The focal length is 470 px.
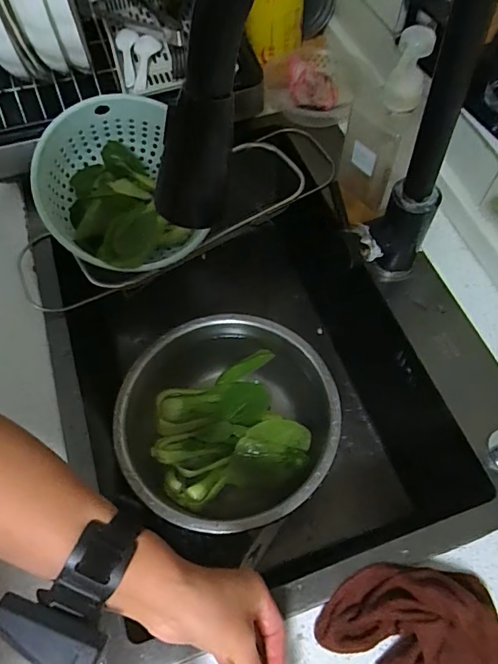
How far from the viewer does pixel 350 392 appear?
70.1 cm

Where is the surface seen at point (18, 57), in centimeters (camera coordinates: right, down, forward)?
(-28.0, -33.4, 56.9)

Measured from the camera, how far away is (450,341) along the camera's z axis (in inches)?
20.25

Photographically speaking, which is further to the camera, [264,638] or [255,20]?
[255,20]

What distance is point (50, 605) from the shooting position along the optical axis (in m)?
0.289

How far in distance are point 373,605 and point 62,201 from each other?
0.555 m

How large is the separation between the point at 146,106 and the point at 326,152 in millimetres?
271

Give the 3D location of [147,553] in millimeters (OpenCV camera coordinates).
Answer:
(-67, 145, 307)

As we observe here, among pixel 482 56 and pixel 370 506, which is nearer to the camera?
pixel 482 56

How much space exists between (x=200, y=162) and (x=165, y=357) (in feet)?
1.206

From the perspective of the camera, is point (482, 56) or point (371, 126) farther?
point (482, 56)

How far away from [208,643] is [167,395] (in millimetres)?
340

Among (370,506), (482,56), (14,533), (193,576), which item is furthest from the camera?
(370,506)

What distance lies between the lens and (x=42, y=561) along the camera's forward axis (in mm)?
294

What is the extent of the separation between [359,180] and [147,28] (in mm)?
396

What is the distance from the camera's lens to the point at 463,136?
0.530 meters

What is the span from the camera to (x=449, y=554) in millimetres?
418

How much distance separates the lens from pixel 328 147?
69.1cm

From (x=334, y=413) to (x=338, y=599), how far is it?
0.695ft

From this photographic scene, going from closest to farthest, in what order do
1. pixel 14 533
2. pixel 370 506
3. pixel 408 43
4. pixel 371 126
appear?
1. pixel 14 533
2. pixel 408 43
3. pixel 371 126
4. pixel 370 506

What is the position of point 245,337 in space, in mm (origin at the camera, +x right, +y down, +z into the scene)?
(-4, 7, 649)

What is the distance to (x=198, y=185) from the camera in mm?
339

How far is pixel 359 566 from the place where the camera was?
0.408 meters
